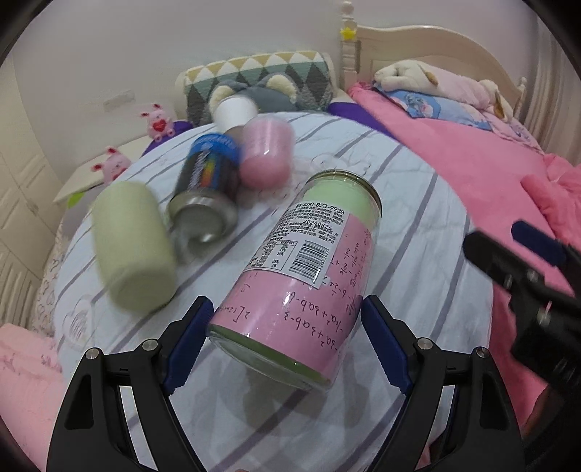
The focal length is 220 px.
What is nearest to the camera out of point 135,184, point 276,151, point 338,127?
point 135,184

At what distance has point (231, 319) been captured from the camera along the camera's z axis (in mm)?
84

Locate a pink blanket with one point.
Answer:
(472, 153)

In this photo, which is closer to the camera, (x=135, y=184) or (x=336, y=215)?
(x=336, y=215)

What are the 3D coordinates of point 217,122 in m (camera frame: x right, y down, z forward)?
(-0.101, -0.173, 0.290)

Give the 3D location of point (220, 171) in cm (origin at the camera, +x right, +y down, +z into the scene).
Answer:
(-5.7, -6.0, 18.9)

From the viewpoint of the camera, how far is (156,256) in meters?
0.141

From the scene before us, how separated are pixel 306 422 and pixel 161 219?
0.628 ft

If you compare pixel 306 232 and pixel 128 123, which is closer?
pixel 306 232

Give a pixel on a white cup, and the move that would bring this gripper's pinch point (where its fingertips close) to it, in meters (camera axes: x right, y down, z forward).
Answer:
(234, 112), offset (-0.071, -0.213, 0.145)

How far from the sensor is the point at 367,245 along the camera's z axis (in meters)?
0.122

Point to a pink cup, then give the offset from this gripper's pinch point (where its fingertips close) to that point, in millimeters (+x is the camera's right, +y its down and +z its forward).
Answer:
(267, 154), offset (-17, -117, 78)

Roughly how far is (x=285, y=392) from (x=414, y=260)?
0.146 metres

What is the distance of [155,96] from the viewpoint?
887 mm

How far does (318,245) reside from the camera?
10.3 centimetres

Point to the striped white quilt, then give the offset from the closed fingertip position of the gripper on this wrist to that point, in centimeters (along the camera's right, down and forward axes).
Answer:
(417, 225), offset (13.0, -4.8, 6.2)

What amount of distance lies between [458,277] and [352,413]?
142mm

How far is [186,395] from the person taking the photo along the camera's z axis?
0.117 metres

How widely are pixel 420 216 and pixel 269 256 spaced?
0.179 m

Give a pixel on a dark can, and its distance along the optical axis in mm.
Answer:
(206, 192), 166 mm

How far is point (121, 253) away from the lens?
5.02 inches

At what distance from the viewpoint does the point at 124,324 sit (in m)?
0.150
